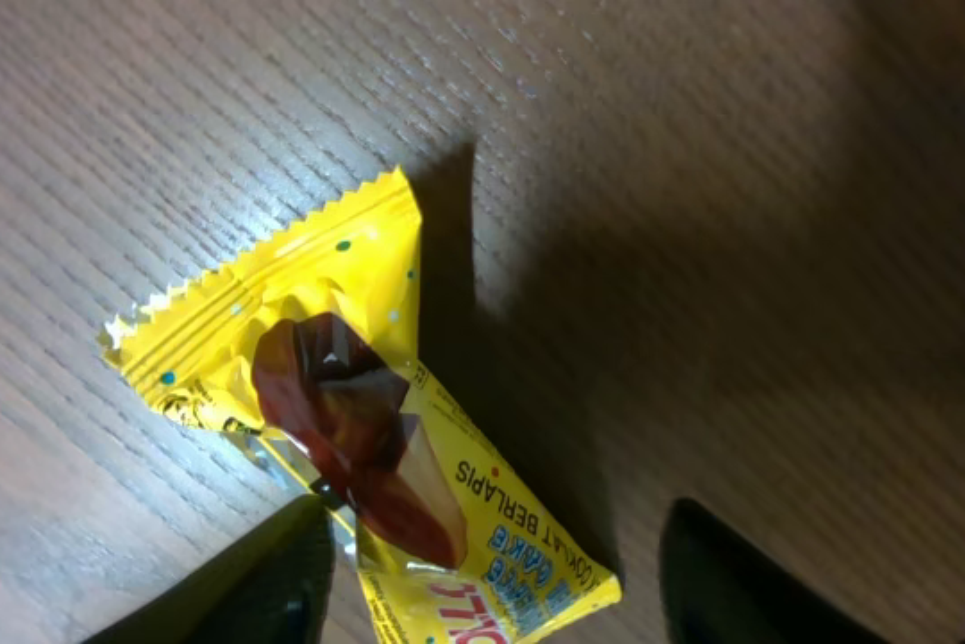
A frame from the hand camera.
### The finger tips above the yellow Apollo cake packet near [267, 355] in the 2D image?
No.

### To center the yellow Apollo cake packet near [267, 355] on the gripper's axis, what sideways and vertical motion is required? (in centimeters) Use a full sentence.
Aligning the claw with the yellow Apollo cake packet near [267, 355] in the tool frame takes 3.4 centimeters left and 2.8 centimeters up.

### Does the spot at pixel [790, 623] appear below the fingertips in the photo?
Yes.

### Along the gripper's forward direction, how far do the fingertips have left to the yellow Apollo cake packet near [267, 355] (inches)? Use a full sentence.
The fingertips would draw even with the yellow Apollo cake packet near [267, 355] after a forward move of 0.3 inches.

